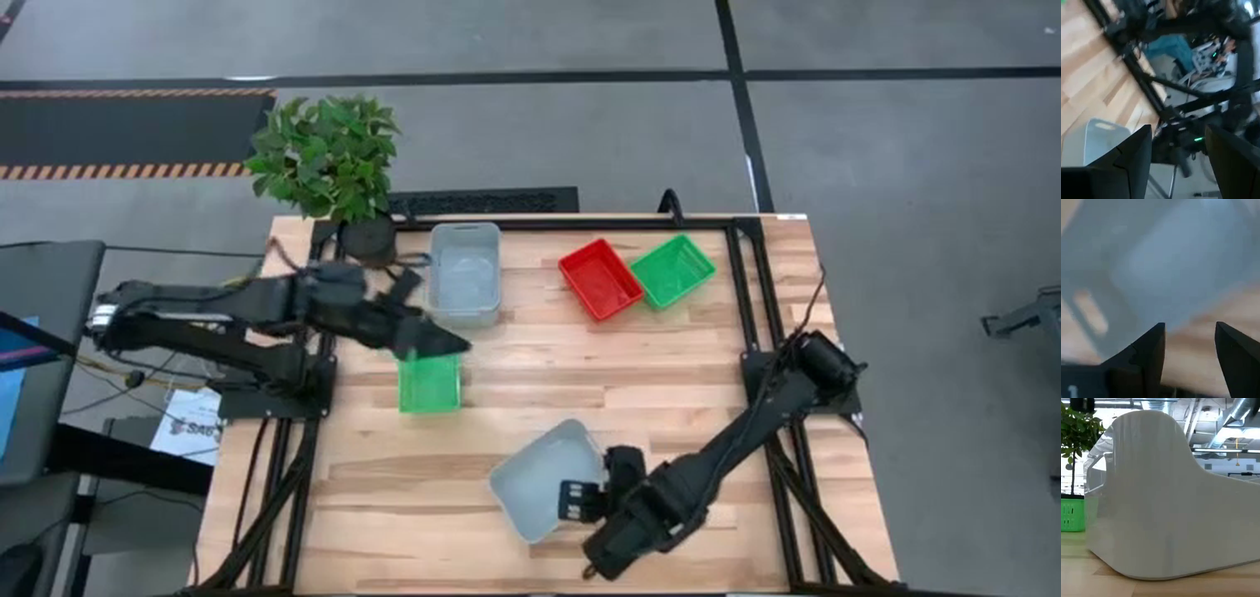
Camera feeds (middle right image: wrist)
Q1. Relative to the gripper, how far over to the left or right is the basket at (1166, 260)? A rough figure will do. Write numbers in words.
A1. Left by two centimetres.

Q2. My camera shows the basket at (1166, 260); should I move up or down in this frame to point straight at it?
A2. Up.

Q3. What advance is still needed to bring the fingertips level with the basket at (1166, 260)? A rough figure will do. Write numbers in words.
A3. Thirteen centimetres.

